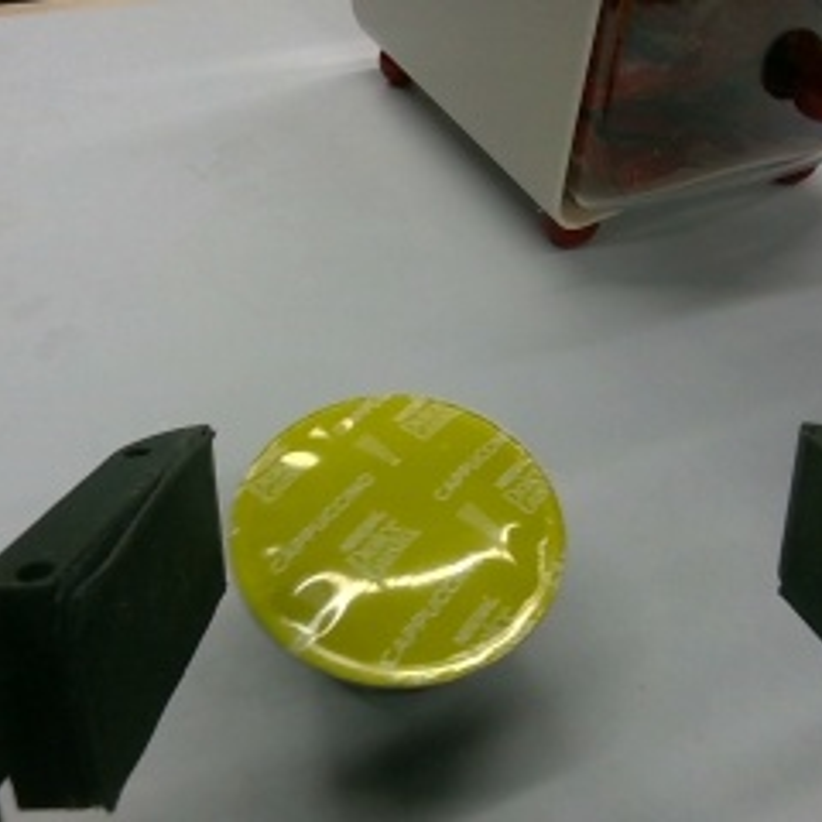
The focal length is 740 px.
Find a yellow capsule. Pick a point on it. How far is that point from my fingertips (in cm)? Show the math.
Where the fingertips would meet: pixel (512, 453), depth ~ 11.2 cm
Yellow capsule: pixel (399, 532), depth ~ 11.0 cm
Forward = object depth - fingertip depth = 11.0 - 11.2 = -0.2 cm
Right of the fingertips ~ -1.7 cm
Down from the fingertips ~ 1.2 cm
Distance = sqrt(forward**2 + right**2 + down**2) = sqrt((-0.2)**2 + (-1.7)**2 + 1.2**2) = 2.1 cm
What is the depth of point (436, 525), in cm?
11.1
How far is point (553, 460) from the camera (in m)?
0.170
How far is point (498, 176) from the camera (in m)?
0.254
